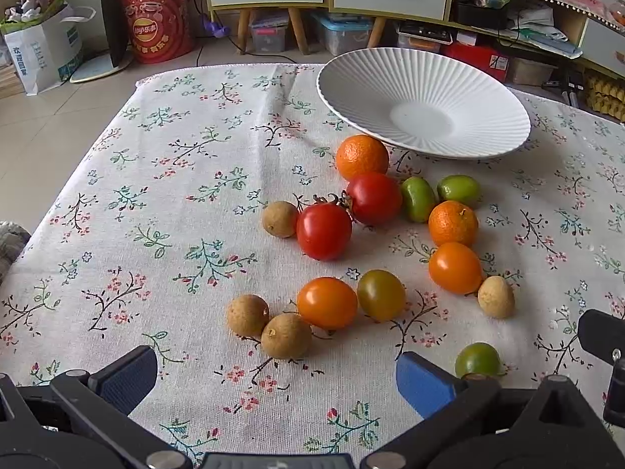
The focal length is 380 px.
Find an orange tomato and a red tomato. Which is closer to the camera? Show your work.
Orange tomato: at (326, 302), depth ≈ 20.6 cm
Red tomato: at (323, 224), depth ≈ 23.1 cm
Compare the depths: 20.6 < 23.1
Answer: orange tomato
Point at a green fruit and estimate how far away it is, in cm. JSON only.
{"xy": [417, 195], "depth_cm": 25.2}
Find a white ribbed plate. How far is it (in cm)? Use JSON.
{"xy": [423, 102], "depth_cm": 34.4}
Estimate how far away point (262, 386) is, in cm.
20.1
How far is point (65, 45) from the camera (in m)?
1.109
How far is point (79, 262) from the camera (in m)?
0.259
